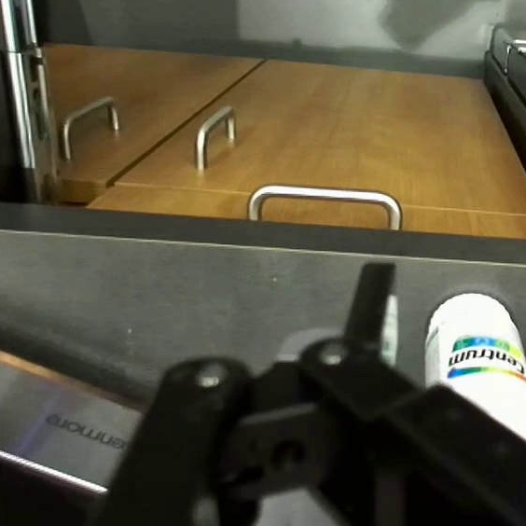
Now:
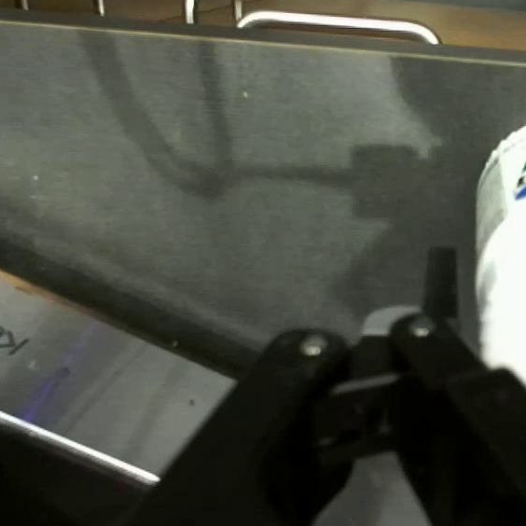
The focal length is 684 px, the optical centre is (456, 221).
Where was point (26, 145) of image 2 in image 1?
[124, 310]
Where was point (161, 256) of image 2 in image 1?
hidden
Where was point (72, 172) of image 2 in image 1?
[155, 326]
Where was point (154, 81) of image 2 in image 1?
[214, 272]
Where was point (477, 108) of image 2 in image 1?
[425, 285]
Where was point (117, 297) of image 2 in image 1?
hidden
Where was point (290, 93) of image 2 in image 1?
[304, 278]
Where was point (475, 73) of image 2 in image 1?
[423, 265]
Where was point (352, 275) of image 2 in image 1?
hidden
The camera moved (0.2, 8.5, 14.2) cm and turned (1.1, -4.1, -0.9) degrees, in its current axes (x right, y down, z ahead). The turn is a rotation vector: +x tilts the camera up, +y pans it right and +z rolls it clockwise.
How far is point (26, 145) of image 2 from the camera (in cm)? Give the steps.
Match in image 1: (124, 310)
Lens distortion: small
Without the rotation = (124, 310) rotated by (-1.1, 4.1, 0.9) degrees = (180, 316)
Shift in y = 316 - 145 = 171 px
Pixels from centre = 316 - 221 = 95 px
Depth = (focal length * move down - pixels from centre * move ahead) / shift = (684 * 8.5 - 95 * 14.2) / 171 = (5814 - 1349) / 171 = 4465 / 171 = 26.1 cm
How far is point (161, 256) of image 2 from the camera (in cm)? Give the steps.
Match in image 1: hidden, so can't triangulate
Estimated depth ≈ 27.5 cm
